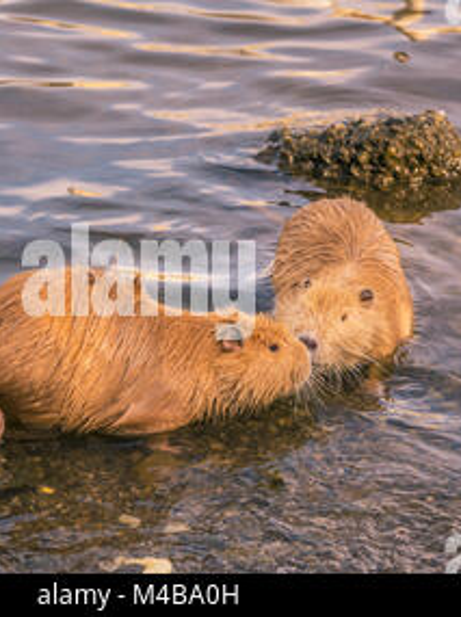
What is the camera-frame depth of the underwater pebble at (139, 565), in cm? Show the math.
Edges: (112, 565), (173, 565)
Actual span across the view ≈ 24.3 cm
Span in the image = 173 - 112 = 61 px
Focal length ≈ 1110 px
Distance from the camera = focal length · actual span / span in the image = 1110 · 24.3 / 61 = 442.2 cm
